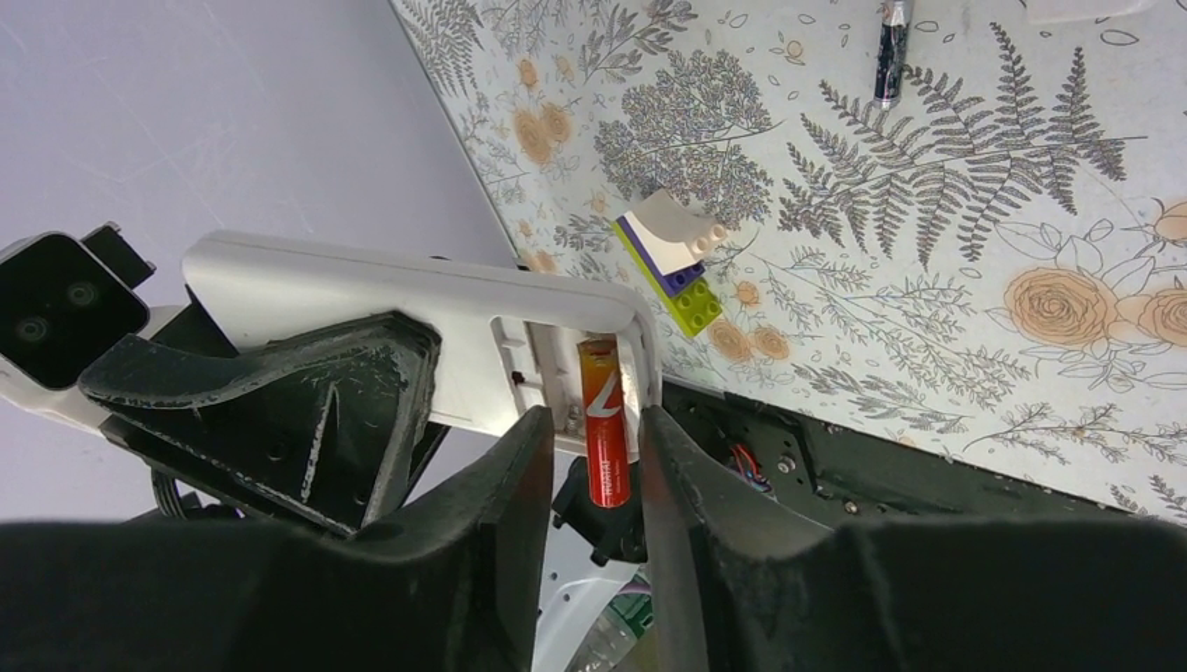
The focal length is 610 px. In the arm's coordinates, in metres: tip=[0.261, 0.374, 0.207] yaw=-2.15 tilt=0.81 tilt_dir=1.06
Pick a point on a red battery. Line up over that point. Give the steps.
Red battery: at (605, 427)
Going straight down, the gripper lands at: (595, 417)
Offset right in the image ≈ 0.005 m
Offset up in the image ≈ 0.002 m
Image right, in the arm's axes = (cos(yaw), sin(yaw)) = (cos(-2.15), sin(-2.15)) = (-0.547, -0.837)
Image up, in the arm's axes = (-sin(yaw), cos(yaw)) = (0.837, -0.547)
Move = offset right × image right + offset up × image up = 0.005 × (-0.547, -0.837) + 0.002 × (0.837, -0.547) = (-0.001, -0.005) m
Target = tip + move = (0.261, 0.374) + (-0.001, -0.005) = (0.260, 0.369) m
Distance to move = √((-0.001)² + (-0.005)²) = 0.005 m
Lined up to begin with (within 0.02 m)? 0.005 < 0.02, so yes
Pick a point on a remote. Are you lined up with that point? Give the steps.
Remote: at (420, 315)
Going straight down, the gripper lands at: (595, 417)
Offset right in the image ≈ -0.041 m
Offset up in the image ≈ 0.020 m
Image right, in the arm's axes = (cos(yaw), sin(yaw)) = (cos(-2.15), sin(-2.15)) = (-0.547, -0.837)
Image up, in the arm's axes = (-sin(yaw), cos(yaw)) = (0.837, -0.547)
Move = offset right × image right + offset up × image up = -0.041 × (-0.547, -0.837) + 0.020 × (0.837, -0.547) = (0.039, 0.023) m
Target = tip + move = (0.261, 0.374) + (0.039, 0.023) = (0.300, 0.397) m
Distance to move = √(0.039² + 0.023²) = 0.045 m
Lined up (within 0.02 m)? 0.045 ≥ 0.02, so no
